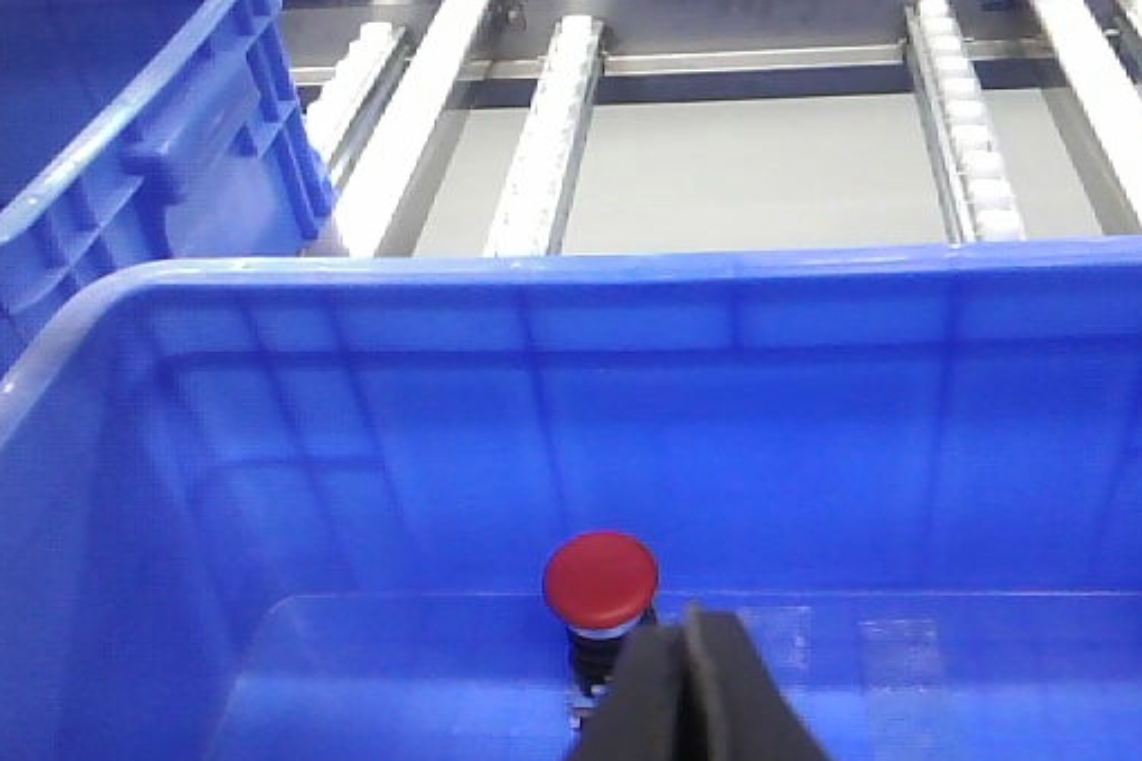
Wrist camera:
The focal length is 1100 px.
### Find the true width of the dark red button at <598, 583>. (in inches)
1.5 inches

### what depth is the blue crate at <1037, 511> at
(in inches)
16.2 inches

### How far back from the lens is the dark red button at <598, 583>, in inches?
14.5 inches

